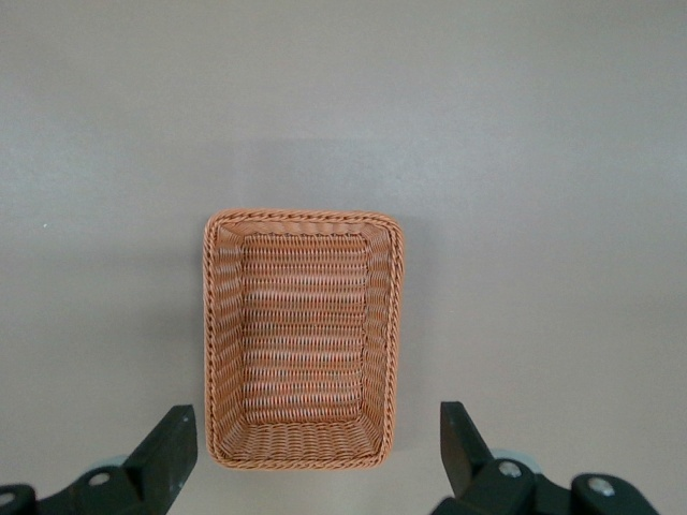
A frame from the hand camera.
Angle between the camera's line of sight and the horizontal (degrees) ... 82°
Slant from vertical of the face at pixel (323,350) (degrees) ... 89°
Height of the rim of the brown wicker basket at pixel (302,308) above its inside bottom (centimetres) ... 6 cm
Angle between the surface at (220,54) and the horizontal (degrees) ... 0°
